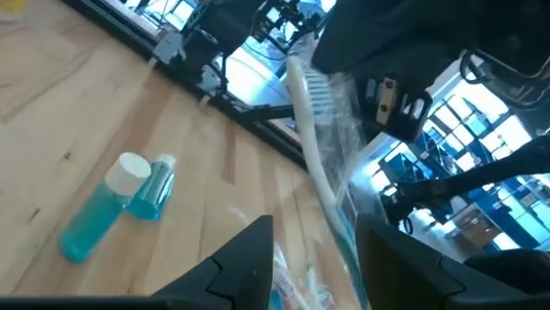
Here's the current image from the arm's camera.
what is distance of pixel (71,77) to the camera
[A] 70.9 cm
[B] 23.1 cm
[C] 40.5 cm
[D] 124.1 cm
C

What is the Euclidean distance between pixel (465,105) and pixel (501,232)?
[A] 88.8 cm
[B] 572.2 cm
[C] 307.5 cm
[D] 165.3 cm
D

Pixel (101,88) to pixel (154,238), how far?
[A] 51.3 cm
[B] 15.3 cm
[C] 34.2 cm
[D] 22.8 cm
D

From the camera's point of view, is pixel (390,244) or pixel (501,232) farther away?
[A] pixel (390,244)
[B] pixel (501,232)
B

